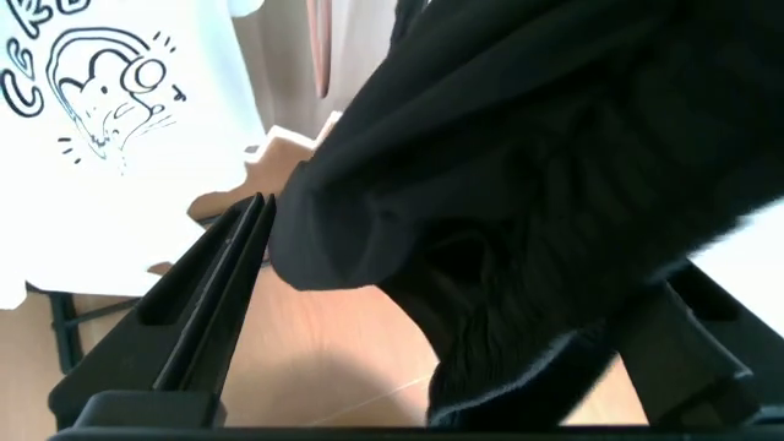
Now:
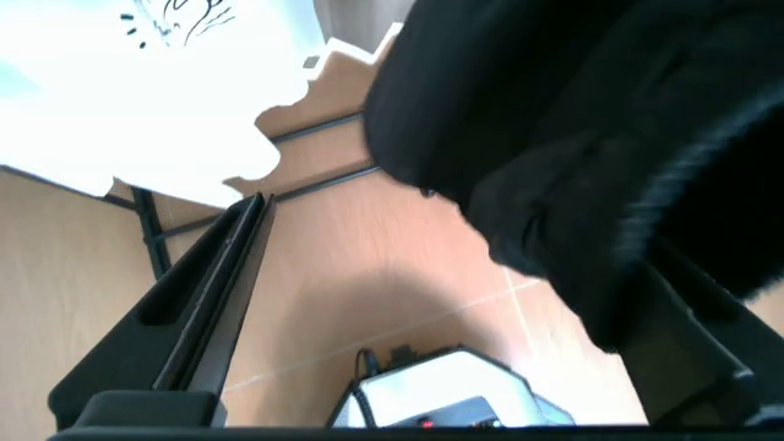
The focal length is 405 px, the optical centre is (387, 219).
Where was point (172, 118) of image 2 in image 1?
[101, 219]
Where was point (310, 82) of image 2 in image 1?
[250, 165]
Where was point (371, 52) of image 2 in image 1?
[313, 138]
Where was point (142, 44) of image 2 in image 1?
[78, 160]
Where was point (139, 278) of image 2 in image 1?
[40, 369]
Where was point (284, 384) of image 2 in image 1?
out of view
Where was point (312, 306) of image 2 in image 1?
[241, 394]
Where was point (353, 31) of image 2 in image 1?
[295, 120]
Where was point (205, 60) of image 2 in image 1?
[142, 158]
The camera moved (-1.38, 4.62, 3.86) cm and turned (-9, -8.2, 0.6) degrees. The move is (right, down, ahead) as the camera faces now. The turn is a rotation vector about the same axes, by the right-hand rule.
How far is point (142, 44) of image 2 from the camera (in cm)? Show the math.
Match in image 1: (78, 160)
Lens distortion: small
With the camera's turn undone = (78, 160) rotated by (9, 8.2, -0.6) degrees = (152, 104)
Parallax in y = 104 - 44 = 60 px
Pixels from centre = 104 - 219 = -115 px
Depth = (focal length * move down - pixels from centre * move ahead) / parallax = (405 * 4.62 - (-115) * 3.86) / 60 = (1871.1 - (-443.9)) / 60 = 2315 / 60 = 38.6 cm
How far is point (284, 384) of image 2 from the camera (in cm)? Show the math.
Match in image 1: out of view, so can't triangulate
Depth by eye ~ 104.1 cm
